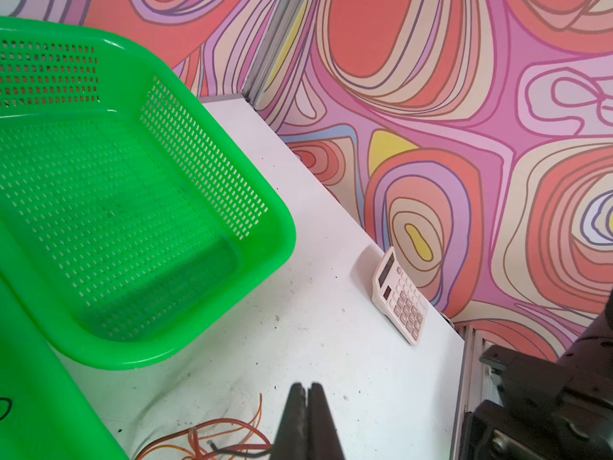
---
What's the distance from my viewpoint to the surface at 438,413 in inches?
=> 18.5 inches
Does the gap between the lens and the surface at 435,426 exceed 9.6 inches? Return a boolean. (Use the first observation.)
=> true
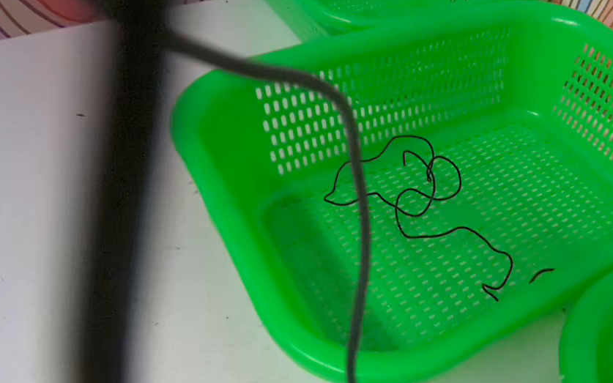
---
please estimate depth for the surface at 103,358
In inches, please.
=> 13.5 inches
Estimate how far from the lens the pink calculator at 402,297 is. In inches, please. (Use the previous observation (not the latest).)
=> 21.8 inches
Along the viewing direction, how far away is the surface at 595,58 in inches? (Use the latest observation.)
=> 16.5 inches
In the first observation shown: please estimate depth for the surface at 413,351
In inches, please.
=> 20.5 inches
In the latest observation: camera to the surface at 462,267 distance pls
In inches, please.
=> 14.1 inches
